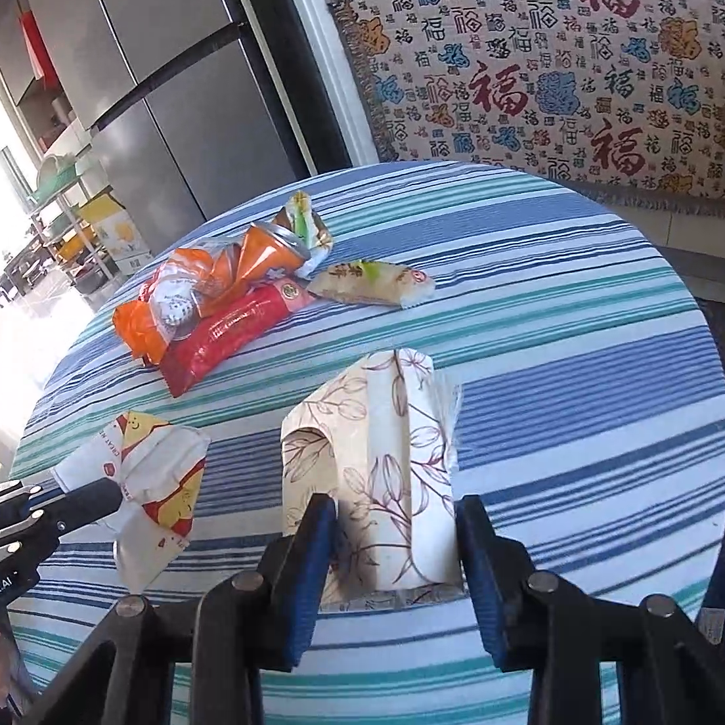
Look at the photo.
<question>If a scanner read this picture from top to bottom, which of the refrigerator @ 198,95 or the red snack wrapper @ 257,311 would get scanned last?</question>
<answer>The red snack wrapper</answer>
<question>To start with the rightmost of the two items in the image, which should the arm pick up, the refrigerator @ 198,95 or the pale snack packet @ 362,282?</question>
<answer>The pale snack packet</answer>
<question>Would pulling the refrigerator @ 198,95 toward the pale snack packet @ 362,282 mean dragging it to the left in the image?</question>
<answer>No</answer>
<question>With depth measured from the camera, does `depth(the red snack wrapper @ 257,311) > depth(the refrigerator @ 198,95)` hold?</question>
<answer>No</answer>
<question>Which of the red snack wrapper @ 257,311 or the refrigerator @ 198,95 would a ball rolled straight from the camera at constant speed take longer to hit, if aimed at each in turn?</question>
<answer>The refrigerator</answer>
